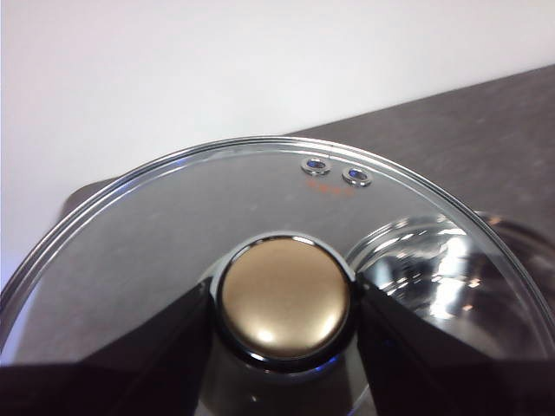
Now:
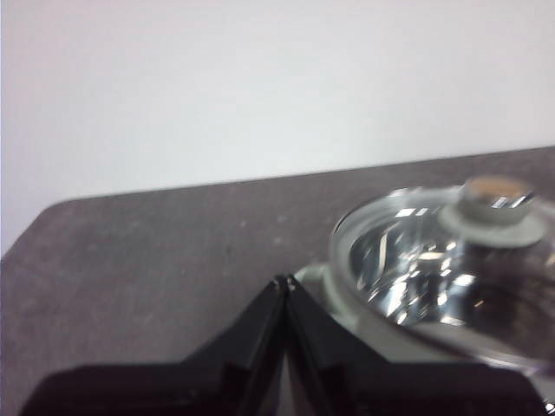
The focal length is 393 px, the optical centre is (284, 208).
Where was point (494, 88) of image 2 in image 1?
[511, 7]
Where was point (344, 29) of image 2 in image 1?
out of view
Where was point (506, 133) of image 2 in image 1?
[524, 51]
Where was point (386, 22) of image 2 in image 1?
out of view
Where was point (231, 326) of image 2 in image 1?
on the gripper
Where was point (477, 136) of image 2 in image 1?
[493, 59]
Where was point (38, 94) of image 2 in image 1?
[37, 101]
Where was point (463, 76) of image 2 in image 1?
[476, 0]
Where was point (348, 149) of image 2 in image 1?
[354, 96]
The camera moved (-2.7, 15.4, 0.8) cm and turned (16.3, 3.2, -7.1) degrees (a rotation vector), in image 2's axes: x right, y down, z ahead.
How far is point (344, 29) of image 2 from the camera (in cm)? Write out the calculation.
In image 1: out of view, so can't triangulate
Estimated depth: about 73.6 cm
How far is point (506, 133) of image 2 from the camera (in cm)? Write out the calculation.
In image 1: (524, 51)
Lens distortion: small
With the camera's turn undone = (524, 51) rotated by (-16.3, -3.2, 7.1) degrees = (492, 199)
Parallax in y = 199 - 133 = 66 px
Pixels from centre = 199 - 208 = -9 px
Depth = (focal length * move down - pixels from centre * move ahead) / parallax = (393 * 15.4 - (-9) * 0.8) / 66 = (6052.2 - (-7.2)) / 66 = 6059.4 / 66 = 91.8 cm
